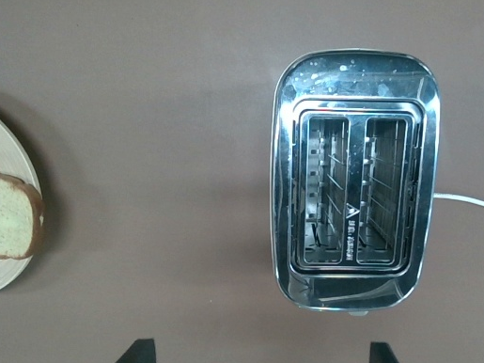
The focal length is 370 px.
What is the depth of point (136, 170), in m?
0.512
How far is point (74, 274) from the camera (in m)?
0.550
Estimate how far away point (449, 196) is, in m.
0.529
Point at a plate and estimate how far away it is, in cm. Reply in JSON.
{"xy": [7, 155], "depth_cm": 47.4}
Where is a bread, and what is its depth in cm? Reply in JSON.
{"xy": [15, 204], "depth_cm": 47.3}
